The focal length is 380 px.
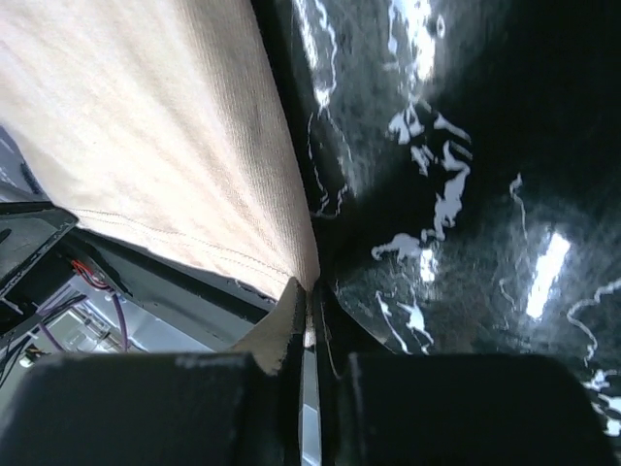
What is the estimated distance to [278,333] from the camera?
91 mm

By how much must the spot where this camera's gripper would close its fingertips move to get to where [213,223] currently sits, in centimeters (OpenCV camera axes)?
(-4.0, -2.5, 1.0)

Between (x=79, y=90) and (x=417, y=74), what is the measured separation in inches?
5.30

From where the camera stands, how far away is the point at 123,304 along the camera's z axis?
0.501 meters

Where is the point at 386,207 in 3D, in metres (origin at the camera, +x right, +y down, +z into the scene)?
(0.020, -0.008, 0.108)

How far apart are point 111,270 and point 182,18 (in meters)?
0.356

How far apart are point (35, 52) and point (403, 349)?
0.622ft

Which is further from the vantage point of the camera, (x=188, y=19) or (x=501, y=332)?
(x=501, y=332)

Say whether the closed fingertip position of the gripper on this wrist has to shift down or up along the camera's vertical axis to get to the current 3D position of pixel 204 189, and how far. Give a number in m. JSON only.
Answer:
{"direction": "up", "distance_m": 0.037}

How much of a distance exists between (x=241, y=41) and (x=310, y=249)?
0.067m

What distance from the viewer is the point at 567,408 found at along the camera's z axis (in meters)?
0.031

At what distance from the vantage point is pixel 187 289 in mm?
288

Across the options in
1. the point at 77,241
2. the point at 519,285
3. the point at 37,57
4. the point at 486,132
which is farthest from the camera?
the point at 77,241

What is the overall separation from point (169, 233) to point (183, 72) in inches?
4.33

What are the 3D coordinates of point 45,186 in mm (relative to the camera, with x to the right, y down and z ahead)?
(-175, -33, 244)

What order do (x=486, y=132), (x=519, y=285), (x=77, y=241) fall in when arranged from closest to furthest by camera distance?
(x=486, y=132) → (x=519, y=285) → (x=77, y=241)

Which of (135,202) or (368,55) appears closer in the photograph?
(368,55)

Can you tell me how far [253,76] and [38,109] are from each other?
5.89 inches

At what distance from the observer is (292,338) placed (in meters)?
0.090

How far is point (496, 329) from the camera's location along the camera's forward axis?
0.392 feet

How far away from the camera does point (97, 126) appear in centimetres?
15.9

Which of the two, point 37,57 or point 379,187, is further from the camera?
point 37,57

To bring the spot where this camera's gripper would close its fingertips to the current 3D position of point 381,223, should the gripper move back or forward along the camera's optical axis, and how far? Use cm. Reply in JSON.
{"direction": "back", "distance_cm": 3.5}

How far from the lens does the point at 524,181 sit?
7.9 cm

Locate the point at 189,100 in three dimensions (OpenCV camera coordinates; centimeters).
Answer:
(-3.6, -4.0, 11.0)

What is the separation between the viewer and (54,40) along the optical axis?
0.130 metres

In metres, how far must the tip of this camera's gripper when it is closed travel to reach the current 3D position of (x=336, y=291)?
0.015
